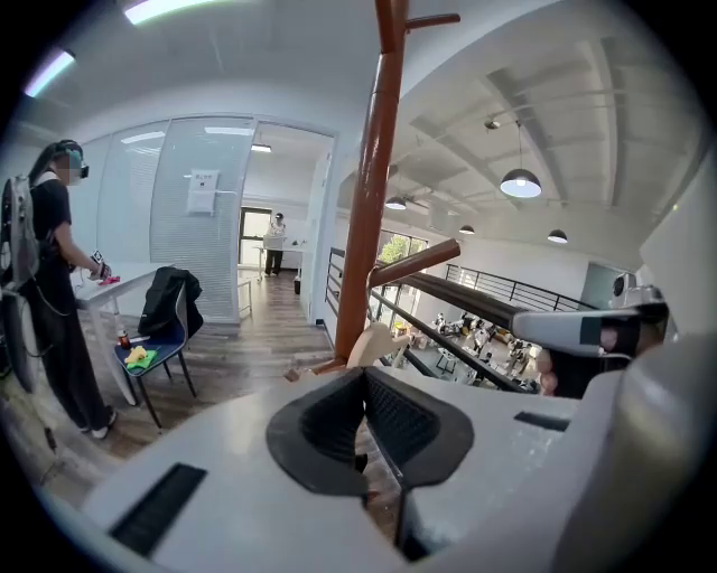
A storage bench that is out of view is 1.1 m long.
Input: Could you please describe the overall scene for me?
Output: This is a wide, fisheye view of a bright indoor space with a wood-look floor, glass partitions and an open doorway. A person wearing a headset and a backpack stands at a white table on the left, and another person is visible through the doorway. On the right, dark railings overlook a lower area beneath hanging dome lamps.
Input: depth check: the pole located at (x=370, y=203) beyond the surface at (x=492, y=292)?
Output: Nope.
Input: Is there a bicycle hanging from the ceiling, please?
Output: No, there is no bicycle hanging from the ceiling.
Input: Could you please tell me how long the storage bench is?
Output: The storage bench is 1.1 m long.
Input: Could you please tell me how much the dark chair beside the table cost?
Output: I'm sorry, but the photo can't show what the chair cost.
